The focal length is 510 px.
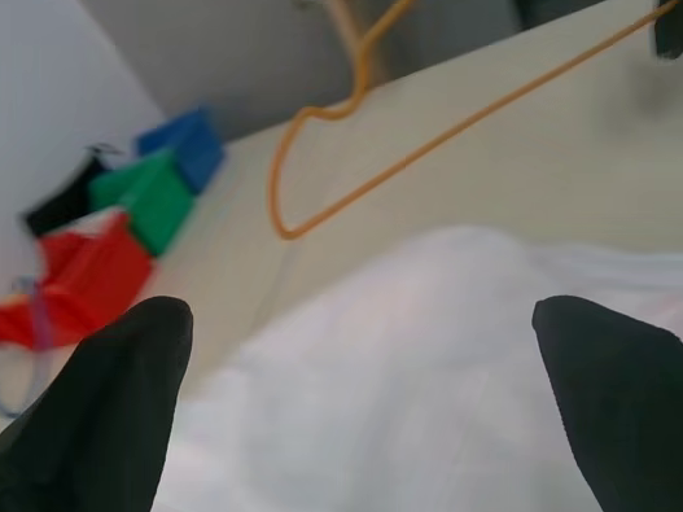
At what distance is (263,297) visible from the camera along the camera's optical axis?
43.1 centimetres

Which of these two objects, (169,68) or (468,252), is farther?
(169,68)

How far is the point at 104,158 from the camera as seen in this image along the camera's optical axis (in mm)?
752

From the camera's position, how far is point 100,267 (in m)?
0.501

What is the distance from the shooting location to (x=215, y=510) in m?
0.262

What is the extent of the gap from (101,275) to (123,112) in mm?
419

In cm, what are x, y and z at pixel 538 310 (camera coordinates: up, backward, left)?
(-1.1, -10.3, -3.9)

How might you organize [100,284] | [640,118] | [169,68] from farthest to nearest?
[169,68], [100,284], [640,118]

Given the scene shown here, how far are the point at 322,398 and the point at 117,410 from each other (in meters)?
0.227

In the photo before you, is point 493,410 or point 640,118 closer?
point 493,410

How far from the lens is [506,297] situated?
26.1 centimetres

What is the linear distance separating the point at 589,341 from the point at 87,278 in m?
0.491

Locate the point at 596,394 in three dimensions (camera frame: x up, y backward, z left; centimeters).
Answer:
(-2.2, -8.0, -4.0)

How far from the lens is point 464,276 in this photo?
27.9 centimetres

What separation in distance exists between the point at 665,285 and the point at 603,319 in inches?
7.36

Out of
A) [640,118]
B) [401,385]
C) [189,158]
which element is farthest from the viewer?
[189,158]

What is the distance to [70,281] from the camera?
1.524 ft

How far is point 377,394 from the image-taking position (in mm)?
269

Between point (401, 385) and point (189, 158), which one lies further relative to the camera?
point (189, 158)

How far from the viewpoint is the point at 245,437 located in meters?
0.287

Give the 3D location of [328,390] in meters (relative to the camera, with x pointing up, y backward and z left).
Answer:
(-0.076, -0.286, 0.008)

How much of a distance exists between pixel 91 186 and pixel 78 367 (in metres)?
0.702

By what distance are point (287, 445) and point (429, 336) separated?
97 mm
